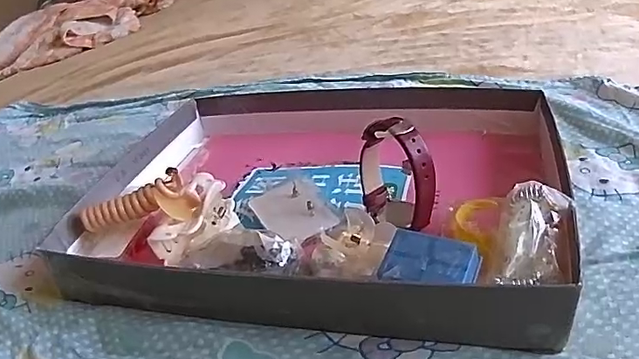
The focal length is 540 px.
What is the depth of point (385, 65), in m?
0.541
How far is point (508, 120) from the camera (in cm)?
38.5
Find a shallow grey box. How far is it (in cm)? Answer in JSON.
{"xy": [305, 312], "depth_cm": 25.9}
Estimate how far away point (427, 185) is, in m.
0.277
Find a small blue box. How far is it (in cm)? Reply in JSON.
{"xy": [432, 259], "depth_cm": 24.1}
